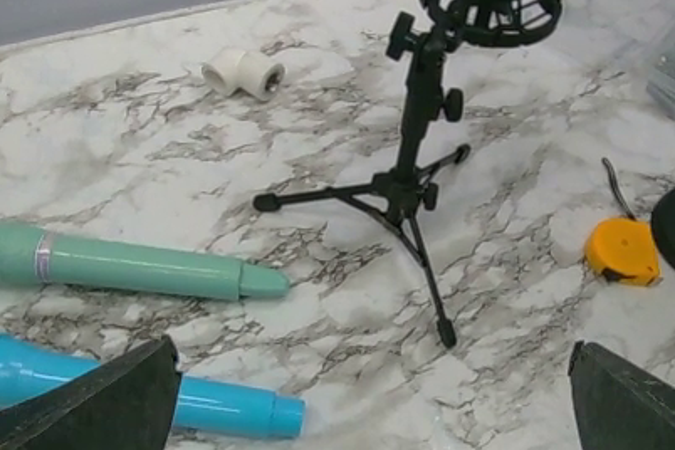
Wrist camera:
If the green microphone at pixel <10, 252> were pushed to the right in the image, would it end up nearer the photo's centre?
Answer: yes
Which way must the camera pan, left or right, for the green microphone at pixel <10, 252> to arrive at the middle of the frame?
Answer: left
